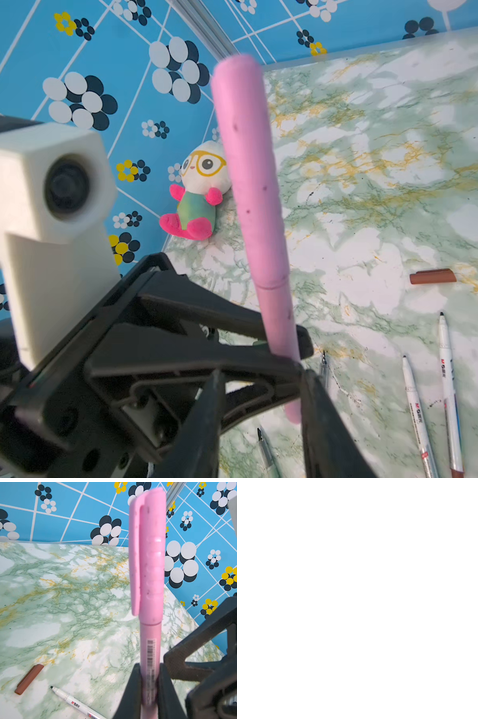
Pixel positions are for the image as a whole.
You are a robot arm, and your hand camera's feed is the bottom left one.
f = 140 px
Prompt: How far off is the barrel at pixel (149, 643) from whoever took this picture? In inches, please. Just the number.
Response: 2.8

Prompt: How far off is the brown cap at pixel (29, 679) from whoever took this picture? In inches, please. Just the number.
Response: 10.7

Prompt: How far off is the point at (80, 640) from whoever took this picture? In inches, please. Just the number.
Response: 13.6

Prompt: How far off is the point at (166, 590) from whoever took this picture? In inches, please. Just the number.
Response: 26.0

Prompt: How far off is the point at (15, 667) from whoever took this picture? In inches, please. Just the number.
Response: 11.1

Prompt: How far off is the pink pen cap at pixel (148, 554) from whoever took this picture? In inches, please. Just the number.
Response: 2.3

